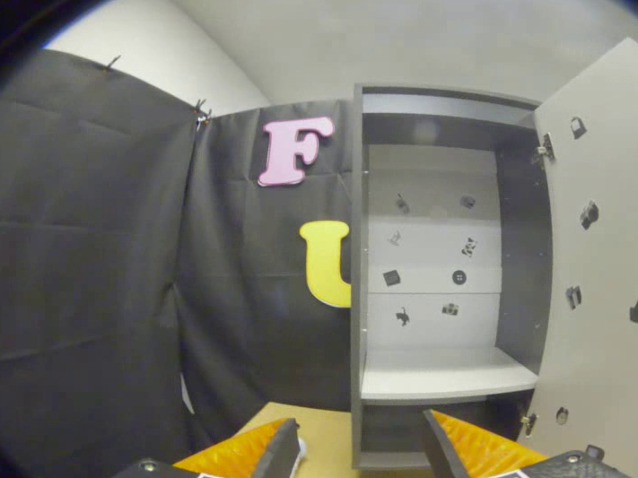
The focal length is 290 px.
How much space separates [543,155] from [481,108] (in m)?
0.163

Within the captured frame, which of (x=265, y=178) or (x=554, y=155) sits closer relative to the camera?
(x=554, y=155)

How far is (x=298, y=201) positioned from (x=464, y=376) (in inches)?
31.63

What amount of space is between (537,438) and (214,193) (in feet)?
4.186

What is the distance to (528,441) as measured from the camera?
0.972 feet

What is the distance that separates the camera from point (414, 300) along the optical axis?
688 millimetres

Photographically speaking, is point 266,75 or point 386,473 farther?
point 266,75

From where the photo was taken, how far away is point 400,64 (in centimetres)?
193.0

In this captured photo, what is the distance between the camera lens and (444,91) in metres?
0.453

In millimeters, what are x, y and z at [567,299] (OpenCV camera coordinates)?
(402, 100, 326)

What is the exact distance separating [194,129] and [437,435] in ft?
4.681

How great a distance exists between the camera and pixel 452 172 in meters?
0.714

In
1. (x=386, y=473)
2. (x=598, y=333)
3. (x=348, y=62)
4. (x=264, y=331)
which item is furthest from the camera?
(x=348, y=62)

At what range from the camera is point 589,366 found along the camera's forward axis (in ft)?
0.745

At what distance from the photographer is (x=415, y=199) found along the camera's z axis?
725mm

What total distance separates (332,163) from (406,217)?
1.410ft

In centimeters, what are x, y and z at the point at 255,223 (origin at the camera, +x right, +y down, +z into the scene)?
(-23.0, -6.5, 101.6)

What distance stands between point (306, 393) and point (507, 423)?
692 millimetres

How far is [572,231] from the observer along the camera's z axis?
328 millimetres

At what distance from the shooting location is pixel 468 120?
18.93 inches

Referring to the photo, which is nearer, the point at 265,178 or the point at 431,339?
the point at 431,339

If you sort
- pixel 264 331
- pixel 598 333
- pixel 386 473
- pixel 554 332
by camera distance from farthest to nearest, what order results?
pixel 264 331 > pixel 386 473 > pixel 554 332 > pixel 598 333

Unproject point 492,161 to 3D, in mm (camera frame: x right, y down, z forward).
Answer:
(483, -272, 691)
